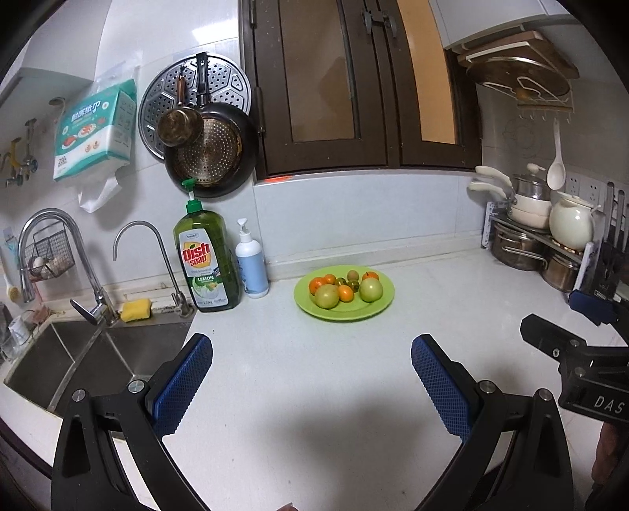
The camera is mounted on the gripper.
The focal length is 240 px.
Prompt: camera to the point at (x=393, y=77) distance pls
Response: 509 millimetres

Prompt: What's the depth of the point at (x=279, y=407) in this frame?
Response: 295 millimetres

Prompt: what depth is the point at (x=493, y=124) at
Response: 529 millimetres

Prompt: What distance separates the point at (x=138, y=131) from the camera?
Response: 413 millimetres

Prompt: In this picture, how far from the camera is the point at (x=153, y=124)?
Response: 416 millimetres

Prompt: Depth to the point at (x=218, y=169), please.
Response: 467 millimetres

Prompt: What depth does the camera see the point at (x=198, y=225) at?
Response: 434 millimetres

